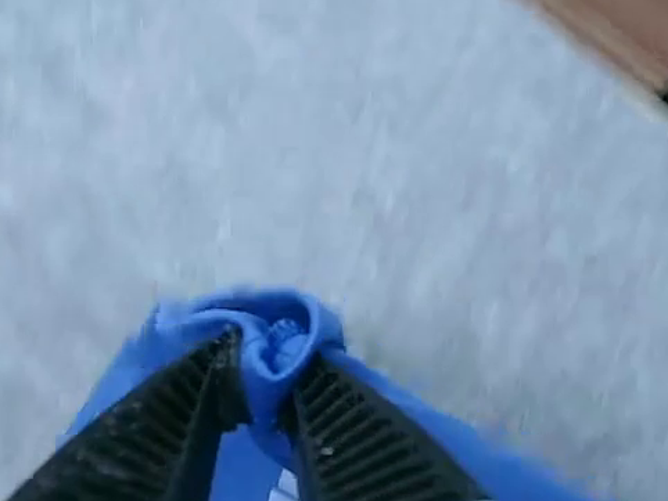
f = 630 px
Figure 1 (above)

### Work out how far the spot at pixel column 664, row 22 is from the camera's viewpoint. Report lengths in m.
1.034

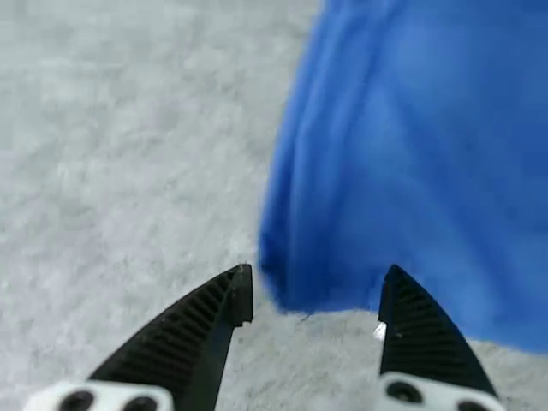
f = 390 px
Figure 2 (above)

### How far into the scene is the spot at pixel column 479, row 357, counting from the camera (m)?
0.174

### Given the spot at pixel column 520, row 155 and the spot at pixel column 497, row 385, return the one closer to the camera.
spot at pixel column 520, row 155

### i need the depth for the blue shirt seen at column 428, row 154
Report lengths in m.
0.134

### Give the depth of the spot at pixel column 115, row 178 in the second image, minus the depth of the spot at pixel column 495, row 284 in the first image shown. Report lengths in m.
-0.144

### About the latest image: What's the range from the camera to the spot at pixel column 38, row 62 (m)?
0.128

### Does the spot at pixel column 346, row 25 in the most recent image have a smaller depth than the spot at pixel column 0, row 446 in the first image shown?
Yep.

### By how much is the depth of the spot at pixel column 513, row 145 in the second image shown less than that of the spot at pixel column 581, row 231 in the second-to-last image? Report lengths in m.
0.174

